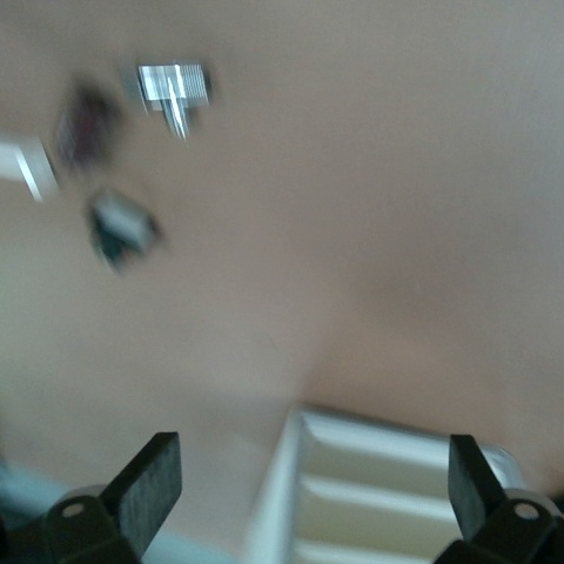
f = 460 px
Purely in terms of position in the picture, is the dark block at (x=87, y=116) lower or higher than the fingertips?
Higher
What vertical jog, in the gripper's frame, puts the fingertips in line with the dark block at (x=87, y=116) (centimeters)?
16.9 cm up
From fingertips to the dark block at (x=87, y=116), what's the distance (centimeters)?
Approx. 29.8 cm
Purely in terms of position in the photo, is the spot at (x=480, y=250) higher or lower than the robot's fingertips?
Higher
